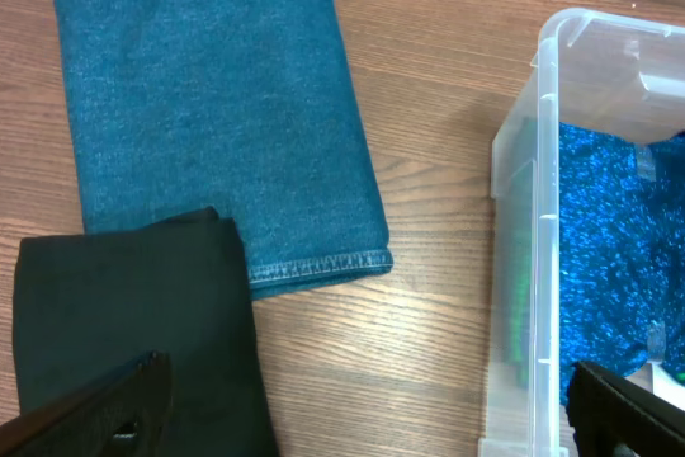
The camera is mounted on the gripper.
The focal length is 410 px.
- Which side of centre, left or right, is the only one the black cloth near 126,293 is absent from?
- right
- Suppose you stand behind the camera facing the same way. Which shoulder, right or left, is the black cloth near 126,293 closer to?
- left
